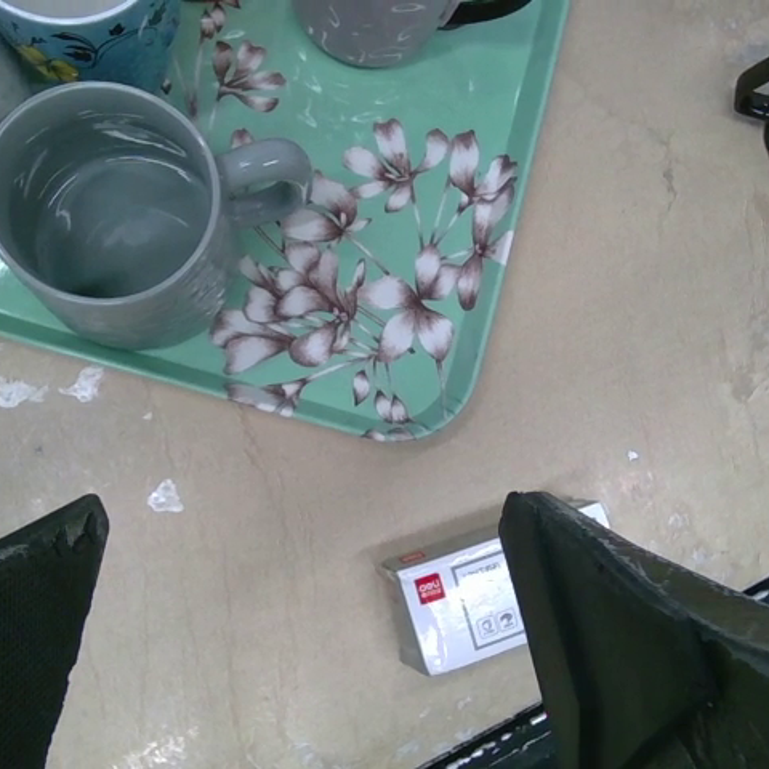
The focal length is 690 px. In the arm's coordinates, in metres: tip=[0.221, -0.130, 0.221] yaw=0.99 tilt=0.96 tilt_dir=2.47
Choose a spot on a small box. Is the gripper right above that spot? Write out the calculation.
Small box: at (460, 624)
Where the gripper would land: (282, 488)
Error right in the image ≈ 0.084 m
Error up in the image ≈ -0.064 m
Image right, in the arm's axes = (cos(yaw), sin(yaw)) = (cos(0.99), sin(0.99)) = (0.549, 0.836)
Image up, in the arm's axes = (-sin(yaw), cos(yaw)) = (-0.836, 0.549)
Move = error right · image right + error up · image up = 0.084 · (0.549, 0.836) + (-0.064) · (-0.836, 0.549) = (0.100, 0.035) m
Goal = tip + move = (0.221, -0.130) + (0.100, 0.035) = (0.321, -0.095) m
Distance to move = √(0.100² + 0.035²) = 0.106 m
Lined up (within 0.02 m)? 0.106 ≥ 0.02, so no
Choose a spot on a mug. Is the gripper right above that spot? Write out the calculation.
Mug: at (116, 204)
Where the gripper would land: (282, 488)
Error right in the image ≈ -0.086 m
Error up in the image ≈ 0.141 m
Image right, in the arm's axes = (cos(yaw), sin(yaw)) = (cos(0.99), sin(0.99)) = (0.549, 0.836)
Image up, in the arm's axes = (-sin(yaw), cos(yaw)) = (-0.836, 0.549)
Move = error right · image right + error up · image up = -0.086 · (0.549, 0.836) + 0.141 · (-0.836, 0.549) = (-0.165, 0.006) m
Goal = tip + move = (0.221, -0.130) + (-0.165, 0.006) = (0.056, -0.124) m
Distance to move = √((-0.165)² + 0.006²) = 0.165 m
Lined up (within 0.02 m)? 0.165 ≥ 0.02, so no
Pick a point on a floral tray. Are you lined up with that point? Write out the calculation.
Floral tray: at (342, 345)
Where the gripper would land: (282, 488)
Error right in the image ≈ 0.029 m
Error up in the image ≈ 0.074 m
Image right, in the arm's axes = (cos(yaw), sin(yaw)) = (cos(0.99), sin(0.99)) = (0.549, 0.836)
Image up, in the arm's axes = (-sin(yaw), cos(yaw)) = (-0.836, 0.549)
Move = error right · image right + error up · image up = 0.029 · (0.549, 0.836) + 0.074 · (-0.836, 0.549) = (-0.046, 0.065) m
Goal = tip + move = (0.221, -0.130) + (-0.046, 0.065) = (0.175, -0.065) m
Distance to move = √((-0.046)² + 0.065²) = 0.080 m
Lined up (within 0.02 m)? 0.080 ≥ 0.02, so no
